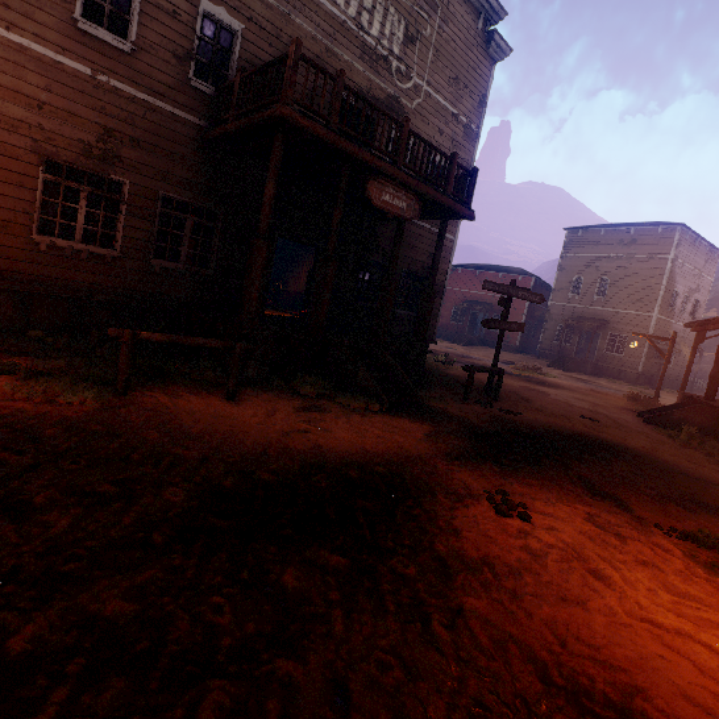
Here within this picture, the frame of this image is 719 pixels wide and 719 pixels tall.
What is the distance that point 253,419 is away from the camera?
233 inches

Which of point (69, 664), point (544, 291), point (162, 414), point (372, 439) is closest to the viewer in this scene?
point (69, 664)

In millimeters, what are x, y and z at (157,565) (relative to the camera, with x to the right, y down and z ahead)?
(-1296, 1320, 2753)

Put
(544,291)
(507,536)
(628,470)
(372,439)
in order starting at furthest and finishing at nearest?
(544,291) → (628,470) → (372,439) → (507,536)

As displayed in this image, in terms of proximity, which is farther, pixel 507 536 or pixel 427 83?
pixel 427 83

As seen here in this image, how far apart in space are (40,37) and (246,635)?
9698mm

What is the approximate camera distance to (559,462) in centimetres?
692

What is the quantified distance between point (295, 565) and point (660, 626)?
2.74m

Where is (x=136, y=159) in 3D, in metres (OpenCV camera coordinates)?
(-4.49, -4.02, 8.42)

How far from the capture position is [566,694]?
7.81 ft

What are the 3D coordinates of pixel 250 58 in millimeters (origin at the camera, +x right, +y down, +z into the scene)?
(-2470, -6858, 9444)

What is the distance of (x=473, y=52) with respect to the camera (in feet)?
47.1

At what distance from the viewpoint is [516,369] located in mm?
23062

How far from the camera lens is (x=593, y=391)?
65.0 feet

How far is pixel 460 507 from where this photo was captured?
4465 millimetres

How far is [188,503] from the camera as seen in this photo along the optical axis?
3.54 meters

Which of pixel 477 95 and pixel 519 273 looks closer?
pixel 477 95

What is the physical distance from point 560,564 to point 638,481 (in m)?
4.07

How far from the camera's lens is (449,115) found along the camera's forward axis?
1429cm

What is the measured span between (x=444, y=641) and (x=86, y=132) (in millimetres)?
9677

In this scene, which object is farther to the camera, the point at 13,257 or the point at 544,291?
the point at 544,291

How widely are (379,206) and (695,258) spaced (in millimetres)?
32200

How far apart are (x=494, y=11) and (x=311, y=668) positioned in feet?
61.9
